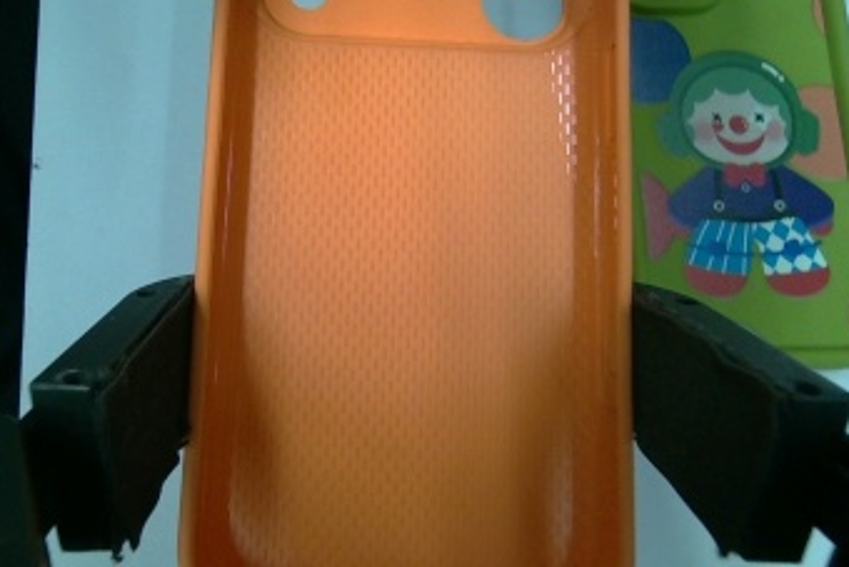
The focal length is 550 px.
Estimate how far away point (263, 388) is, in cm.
8.4
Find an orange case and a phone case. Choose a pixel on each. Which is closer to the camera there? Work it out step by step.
Orange case: at (413, 435), depth ≈ 8.4 cm
Phone case: at (757, 238), depth ≈ 15.6 cm
Comparison: 8.4 < 15.6
Closer to the camera: orange case
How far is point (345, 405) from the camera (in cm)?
8.4
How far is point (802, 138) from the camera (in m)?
0.162
